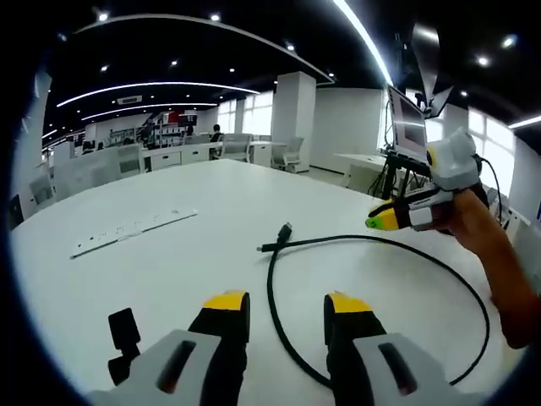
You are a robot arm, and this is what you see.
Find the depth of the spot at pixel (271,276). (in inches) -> 7.4
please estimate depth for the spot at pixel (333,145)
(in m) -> 4.570
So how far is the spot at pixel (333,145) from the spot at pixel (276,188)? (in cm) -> 460.8
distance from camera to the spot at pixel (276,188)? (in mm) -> 505
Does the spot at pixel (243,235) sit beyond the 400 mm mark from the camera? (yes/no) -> no
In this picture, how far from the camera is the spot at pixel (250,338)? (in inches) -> 4.6
